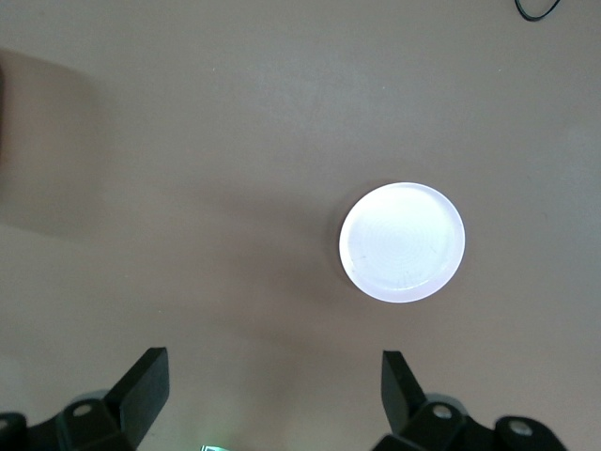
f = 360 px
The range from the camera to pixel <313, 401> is 24.8 inches.
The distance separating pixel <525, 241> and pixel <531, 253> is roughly 0.8 inches.
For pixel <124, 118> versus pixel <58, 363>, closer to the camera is pixel <124, 118>.
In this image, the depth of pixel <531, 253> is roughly 21.9 inches.
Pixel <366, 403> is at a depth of 24.6 inches.
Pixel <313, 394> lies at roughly 24.7 inches from the camera.
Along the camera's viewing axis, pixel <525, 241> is 21.7 inches out.
